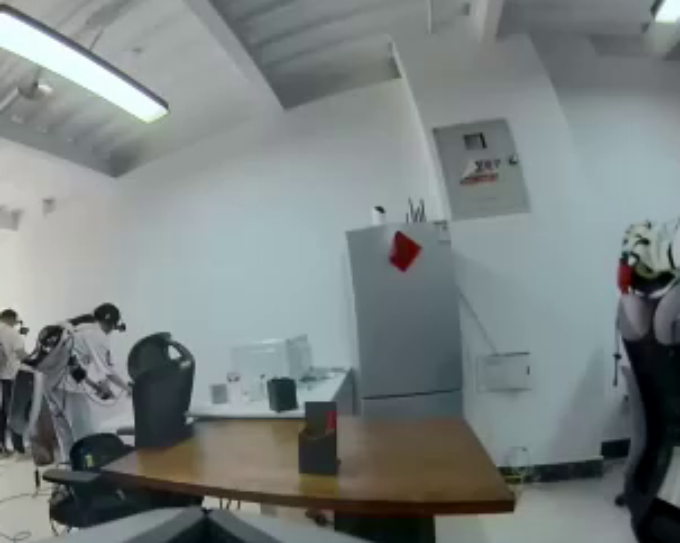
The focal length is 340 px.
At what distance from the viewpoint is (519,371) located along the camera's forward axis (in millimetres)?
2013

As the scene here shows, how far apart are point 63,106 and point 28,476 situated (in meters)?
3.004

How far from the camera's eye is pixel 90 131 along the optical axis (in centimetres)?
225.7

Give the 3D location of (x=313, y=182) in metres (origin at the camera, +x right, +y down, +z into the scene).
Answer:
(-0.171, -0.628, 2.468)

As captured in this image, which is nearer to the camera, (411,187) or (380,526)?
(380,526)

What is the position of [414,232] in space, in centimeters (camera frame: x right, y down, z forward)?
(36.9, -19.7, 180.4)

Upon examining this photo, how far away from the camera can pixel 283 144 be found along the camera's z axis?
253.5 centimetres

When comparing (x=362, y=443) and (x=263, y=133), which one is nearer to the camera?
(x=362, y=443)

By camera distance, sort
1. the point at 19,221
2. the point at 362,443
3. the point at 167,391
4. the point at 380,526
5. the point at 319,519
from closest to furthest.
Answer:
the point at 362,443 < the point at 167,391 < the point at 380,526 < the point at 319,519 < the point at 19,221

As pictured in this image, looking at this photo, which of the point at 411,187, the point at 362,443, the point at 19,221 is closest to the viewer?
the point at 362,443

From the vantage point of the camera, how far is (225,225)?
250.1 centimetres

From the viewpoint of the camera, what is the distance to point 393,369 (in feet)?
5.567

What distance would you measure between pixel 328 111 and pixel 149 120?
4.179ft

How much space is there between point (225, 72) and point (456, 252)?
1.909 m

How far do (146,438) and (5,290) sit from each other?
3.806 meters

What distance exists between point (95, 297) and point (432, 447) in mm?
3026

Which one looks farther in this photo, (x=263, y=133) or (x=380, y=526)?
(x=263, y=133)

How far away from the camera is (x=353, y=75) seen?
2.618 m

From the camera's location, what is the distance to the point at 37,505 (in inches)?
49.05

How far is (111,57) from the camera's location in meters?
1.712

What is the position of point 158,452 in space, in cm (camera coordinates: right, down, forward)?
(-52.1, 54.4, 82.1)

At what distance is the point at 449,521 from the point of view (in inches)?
61.53

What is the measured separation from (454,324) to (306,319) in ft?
3.259
